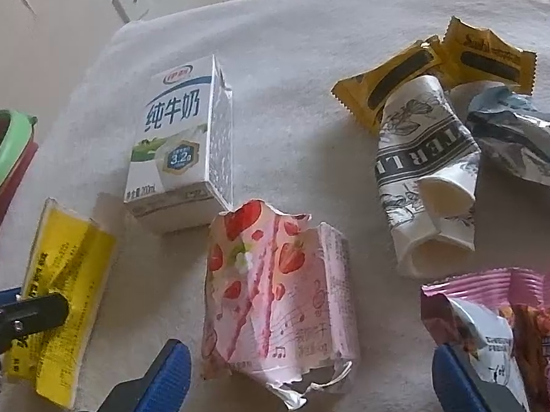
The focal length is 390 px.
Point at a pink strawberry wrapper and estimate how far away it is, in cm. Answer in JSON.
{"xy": [278, 303], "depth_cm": 15.8}
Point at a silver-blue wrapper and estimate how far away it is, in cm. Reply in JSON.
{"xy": [540, 145], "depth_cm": 15.4}
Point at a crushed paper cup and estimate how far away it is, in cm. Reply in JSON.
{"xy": [425, 176], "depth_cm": 15.4}
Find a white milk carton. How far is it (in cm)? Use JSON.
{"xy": [181, 145], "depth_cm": 19.7}
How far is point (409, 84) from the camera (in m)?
0.178
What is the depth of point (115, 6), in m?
0.630
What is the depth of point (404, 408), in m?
0.155
